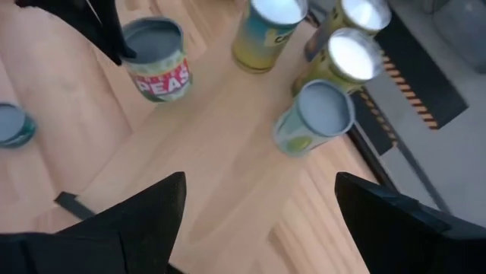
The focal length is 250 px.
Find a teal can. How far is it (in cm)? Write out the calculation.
Pixel: (17, 124)
Endpoints: (18, 107), (18, 146)
Span in pixels = 146 − 107 = 39 px
Real span ≈ 5.9 cm
Distance = focal length × real span ÷ span in pixels = 250 × 5.9 ÷ 39 = 37.8 cm
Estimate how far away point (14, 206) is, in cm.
35.9
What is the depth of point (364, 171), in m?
0.517
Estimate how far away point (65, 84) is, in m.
0.430
